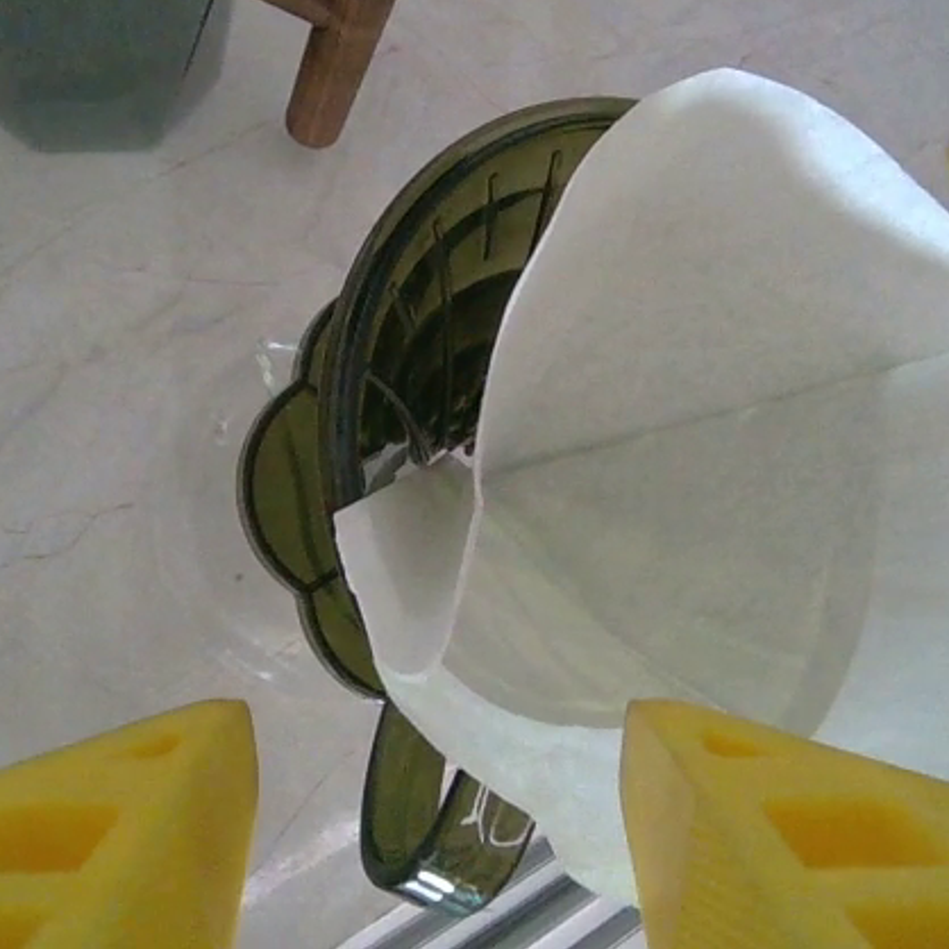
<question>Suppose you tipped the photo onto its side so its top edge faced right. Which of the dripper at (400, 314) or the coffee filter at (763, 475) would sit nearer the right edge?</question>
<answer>The dripper</answer>
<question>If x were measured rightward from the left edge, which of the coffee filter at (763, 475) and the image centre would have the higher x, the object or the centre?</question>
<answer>The object</answer>
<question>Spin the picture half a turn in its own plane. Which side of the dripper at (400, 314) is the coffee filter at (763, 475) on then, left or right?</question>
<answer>Left</answer>
